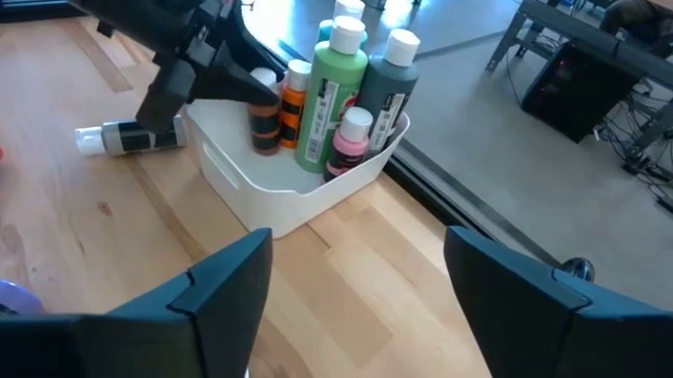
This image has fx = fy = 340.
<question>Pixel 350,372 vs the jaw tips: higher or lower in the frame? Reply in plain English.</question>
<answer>In the frame, pixel 350,372 appears lower than the jaw tips.</answer>
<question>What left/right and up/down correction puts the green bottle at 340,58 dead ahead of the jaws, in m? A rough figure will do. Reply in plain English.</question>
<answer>In the plane normal to the approach direction, the tool must move to align with the green bottle at 340,58 by 0.01 m left and 0.06 m up.</answer>
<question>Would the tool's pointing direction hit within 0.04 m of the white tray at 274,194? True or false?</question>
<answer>false</answer>
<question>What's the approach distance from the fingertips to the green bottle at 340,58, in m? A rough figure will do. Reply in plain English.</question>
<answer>Along where the gripper points, the separation between its tips and the green bottle at 340,58 is 0.22 m.</answer>
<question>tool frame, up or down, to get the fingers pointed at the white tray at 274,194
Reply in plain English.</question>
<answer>In the gripper frame, the vertical direction toward the white tray at 274,194 is down.</answer>
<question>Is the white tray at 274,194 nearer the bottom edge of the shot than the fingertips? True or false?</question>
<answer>False.</answer>
